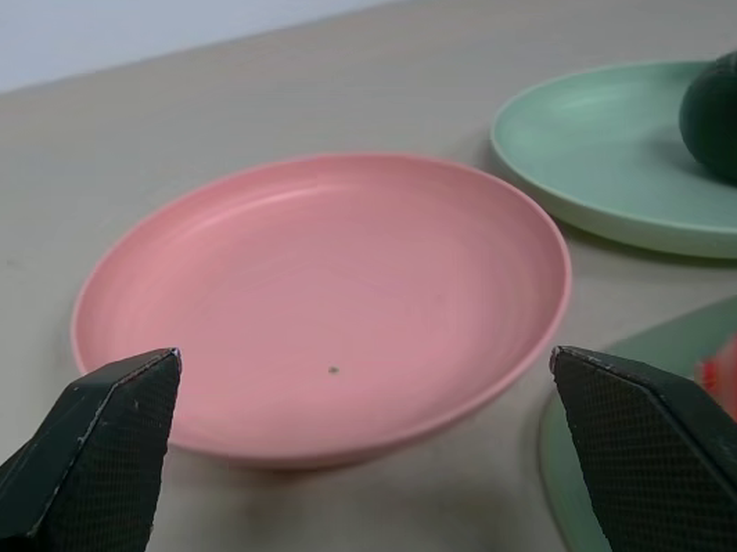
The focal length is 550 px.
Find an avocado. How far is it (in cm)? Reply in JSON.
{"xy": [726, 115], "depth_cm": 23.5}
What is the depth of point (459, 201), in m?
0.263
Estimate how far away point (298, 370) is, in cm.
20.4
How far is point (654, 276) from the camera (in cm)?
21.8
